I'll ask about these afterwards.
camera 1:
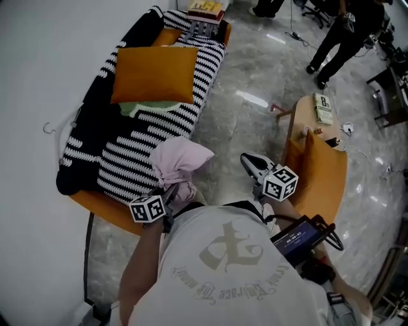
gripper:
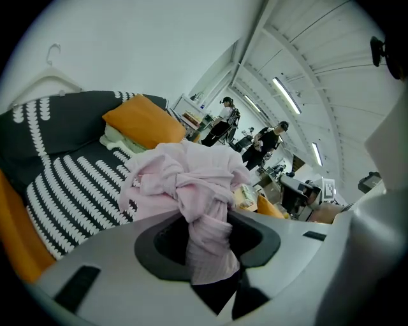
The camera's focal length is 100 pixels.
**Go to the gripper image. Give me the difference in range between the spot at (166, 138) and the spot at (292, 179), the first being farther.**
~14 in

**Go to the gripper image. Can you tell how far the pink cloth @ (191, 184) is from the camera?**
~4 in

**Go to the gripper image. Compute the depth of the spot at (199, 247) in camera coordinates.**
~3 in

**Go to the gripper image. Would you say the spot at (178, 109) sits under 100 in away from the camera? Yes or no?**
yes

